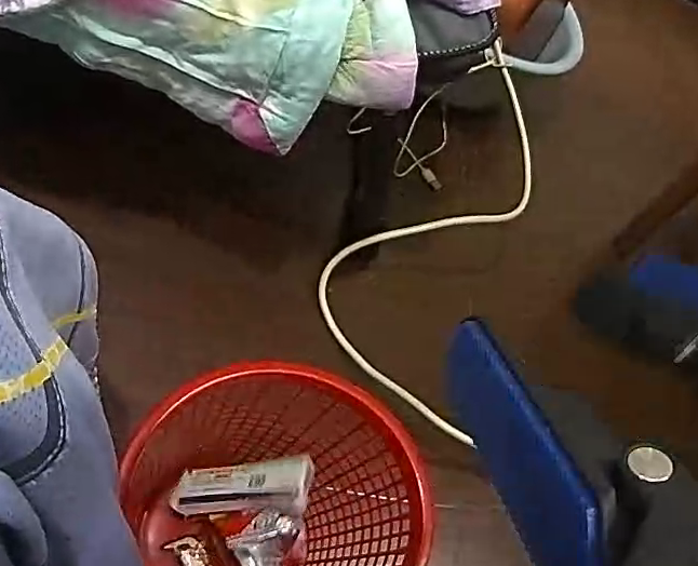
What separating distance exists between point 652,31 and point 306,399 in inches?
51.35

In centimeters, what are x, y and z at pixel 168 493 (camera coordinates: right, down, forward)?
(-14.2, 18.1, 52.5)

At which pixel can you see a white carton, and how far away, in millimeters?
(246, 482), 516 millimeters

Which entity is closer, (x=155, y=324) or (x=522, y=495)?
(x=522, y=495)

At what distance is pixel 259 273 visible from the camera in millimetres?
716

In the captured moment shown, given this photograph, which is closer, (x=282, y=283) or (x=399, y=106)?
(x=399, y=106)

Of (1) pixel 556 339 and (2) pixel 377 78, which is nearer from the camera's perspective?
(2) pixel 377 78

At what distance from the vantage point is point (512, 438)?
93 millimetres

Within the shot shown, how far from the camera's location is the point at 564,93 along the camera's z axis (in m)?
1.077

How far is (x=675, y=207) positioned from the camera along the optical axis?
31.11 inches

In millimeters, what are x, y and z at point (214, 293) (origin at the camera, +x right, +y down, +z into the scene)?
(-140, 12, 688)

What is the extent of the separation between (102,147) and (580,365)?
633 mm

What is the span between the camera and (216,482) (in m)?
0.516

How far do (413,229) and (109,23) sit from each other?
0.472 m

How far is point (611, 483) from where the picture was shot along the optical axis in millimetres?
78

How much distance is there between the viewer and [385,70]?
0.463 metres

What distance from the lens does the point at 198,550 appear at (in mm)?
511

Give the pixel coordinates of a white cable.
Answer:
[413, 230]

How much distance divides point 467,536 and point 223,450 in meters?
0.273

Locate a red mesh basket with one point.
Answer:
(363, 543)
